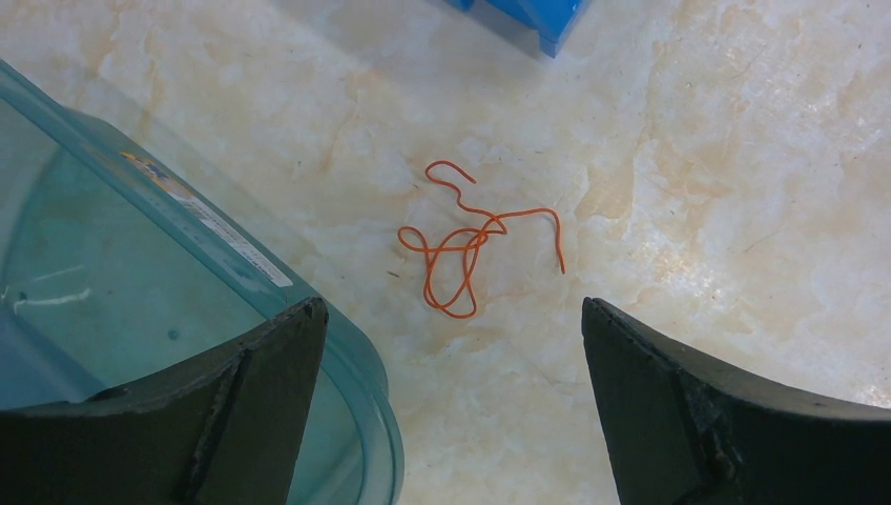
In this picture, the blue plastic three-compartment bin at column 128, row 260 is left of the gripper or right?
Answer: Left.
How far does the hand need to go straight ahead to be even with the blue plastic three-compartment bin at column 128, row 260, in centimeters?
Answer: 12.1 centimeters.
